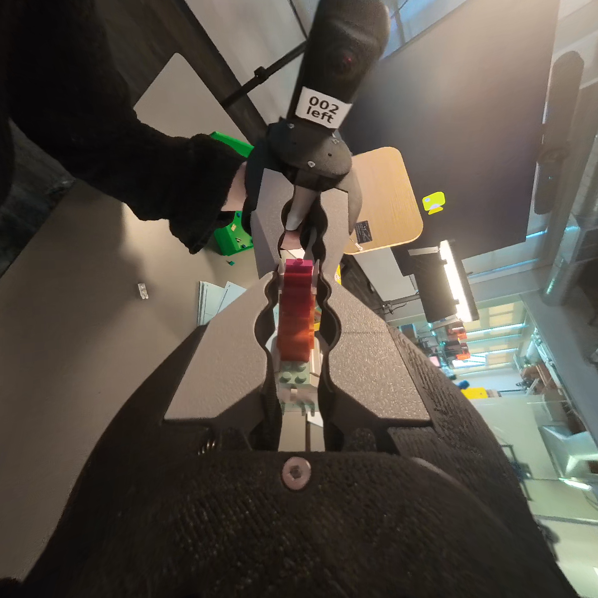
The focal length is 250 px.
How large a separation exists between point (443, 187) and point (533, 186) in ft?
2.357

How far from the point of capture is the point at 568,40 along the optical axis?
183.0cm

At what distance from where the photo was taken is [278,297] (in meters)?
0.141

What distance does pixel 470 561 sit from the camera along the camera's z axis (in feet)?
0.130

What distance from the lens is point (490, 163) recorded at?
1.555 metres

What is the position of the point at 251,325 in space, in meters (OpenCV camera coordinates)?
(-0.018, 0.010, 0.095)

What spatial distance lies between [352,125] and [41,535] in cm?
177.4

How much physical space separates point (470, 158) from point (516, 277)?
4313 mm

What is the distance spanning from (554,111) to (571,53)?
8.60 inches

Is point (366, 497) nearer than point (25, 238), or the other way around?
point (366, 497)

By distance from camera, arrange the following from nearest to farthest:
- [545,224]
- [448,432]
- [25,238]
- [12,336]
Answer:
[448,432]
[12,336]
[25,238]
[545,224]

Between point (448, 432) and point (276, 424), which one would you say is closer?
point (448, 432)

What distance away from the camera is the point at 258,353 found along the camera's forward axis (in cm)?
8.3

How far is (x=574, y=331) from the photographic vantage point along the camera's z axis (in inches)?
156.23

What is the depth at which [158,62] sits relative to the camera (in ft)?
5.318

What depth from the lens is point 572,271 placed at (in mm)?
3386

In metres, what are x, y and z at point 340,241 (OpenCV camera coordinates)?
(0.030, -0.042, 0.184)
